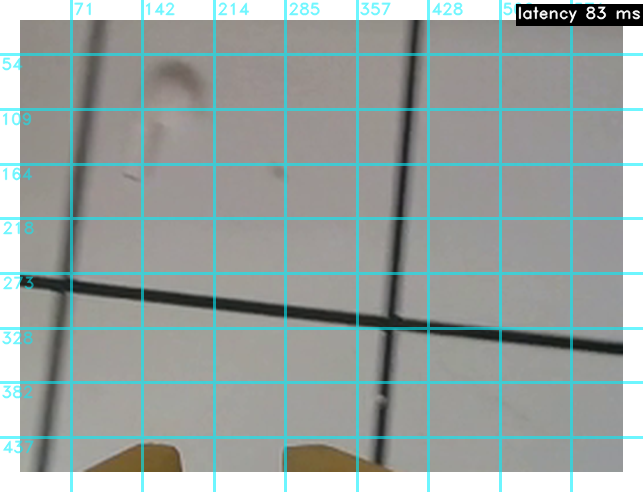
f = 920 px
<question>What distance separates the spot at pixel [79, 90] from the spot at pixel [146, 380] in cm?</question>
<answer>9.3</answer>
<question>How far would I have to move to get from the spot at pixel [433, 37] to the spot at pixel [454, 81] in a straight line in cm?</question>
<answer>1.5</answer>
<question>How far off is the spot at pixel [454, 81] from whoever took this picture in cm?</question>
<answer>27.9</answer>
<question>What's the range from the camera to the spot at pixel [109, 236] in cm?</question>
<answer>27.9</answer>
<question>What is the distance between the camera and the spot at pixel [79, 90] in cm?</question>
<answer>28.2</answer>
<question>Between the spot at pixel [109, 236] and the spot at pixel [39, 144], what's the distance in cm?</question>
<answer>3.8</answer>
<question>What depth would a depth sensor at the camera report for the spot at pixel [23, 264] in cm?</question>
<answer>28.0</answer>
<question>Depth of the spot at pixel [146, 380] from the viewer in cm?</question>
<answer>27.7</answer>
